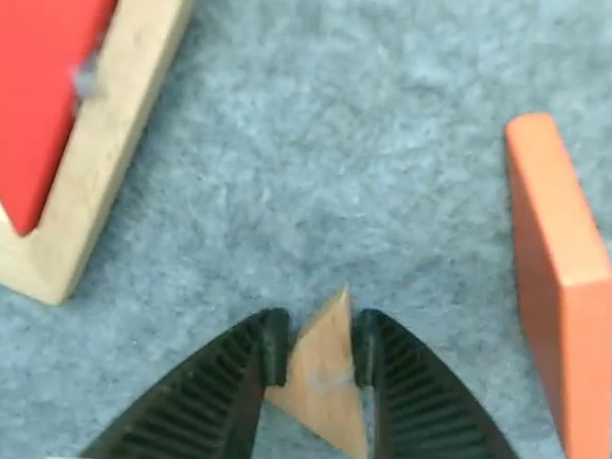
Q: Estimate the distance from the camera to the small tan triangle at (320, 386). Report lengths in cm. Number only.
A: 11.9
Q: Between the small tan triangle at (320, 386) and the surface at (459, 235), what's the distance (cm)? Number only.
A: 4.9
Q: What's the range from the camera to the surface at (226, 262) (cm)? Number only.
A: 11.3
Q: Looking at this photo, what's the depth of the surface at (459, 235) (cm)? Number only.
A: 10.9
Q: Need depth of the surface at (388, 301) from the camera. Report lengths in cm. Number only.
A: 11.6
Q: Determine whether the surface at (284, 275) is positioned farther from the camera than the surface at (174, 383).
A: yes
